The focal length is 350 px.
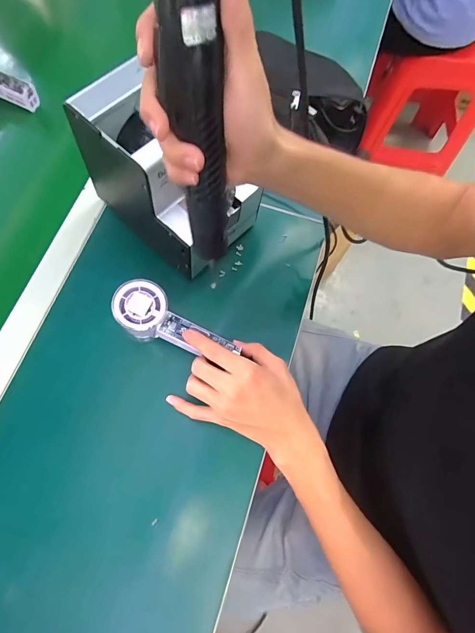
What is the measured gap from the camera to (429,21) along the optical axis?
1.058 m

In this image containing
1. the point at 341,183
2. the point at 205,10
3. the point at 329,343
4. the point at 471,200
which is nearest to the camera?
the point at 205,10

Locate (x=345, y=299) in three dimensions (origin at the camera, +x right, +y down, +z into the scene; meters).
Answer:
(0.375, -0.053, 1.295)

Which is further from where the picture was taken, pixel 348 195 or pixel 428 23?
pixel 428 23

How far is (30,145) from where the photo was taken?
56.4 cm

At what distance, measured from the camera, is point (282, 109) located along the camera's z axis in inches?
20.71

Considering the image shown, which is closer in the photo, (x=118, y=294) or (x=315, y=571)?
(x=118, y=294)

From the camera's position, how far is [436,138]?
1.619 m

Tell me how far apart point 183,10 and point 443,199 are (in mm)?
281

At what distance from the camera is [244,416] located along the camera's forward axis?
1.138 ft

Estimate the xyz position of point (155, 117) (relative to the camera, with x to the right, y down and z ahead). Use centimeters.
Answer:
(-5.5, -12.9, 23.3)

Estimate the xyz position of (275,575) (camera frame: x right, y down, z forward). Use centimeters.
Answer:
(5.0, 35.3, 46.2)

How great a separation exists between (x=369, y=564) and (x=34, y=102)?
0.754 meters

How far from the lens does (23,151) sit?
558 millimetres

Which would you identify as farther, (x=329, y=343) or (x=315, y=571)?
(x=329, y=343)

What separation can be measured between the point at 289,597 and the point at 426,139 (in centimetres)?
187.7

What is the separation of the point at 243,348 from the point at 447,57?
48.37 inches

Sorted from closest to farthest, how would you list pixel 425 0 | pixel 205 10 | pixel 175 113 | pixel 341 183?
pixel 205 10 → pixel 175 113 → pixel 341 183 → pixel 425 0

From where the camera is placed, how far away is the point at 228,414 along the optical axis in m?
0.350

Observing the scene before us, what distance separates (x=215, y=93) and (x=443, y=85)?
1305 mm

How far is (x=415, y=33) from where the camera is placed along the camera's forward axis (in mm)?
1086

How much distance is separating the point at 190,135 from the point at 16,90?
18.32 inches

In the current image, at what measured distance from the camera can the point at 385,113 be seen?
1.384 meters
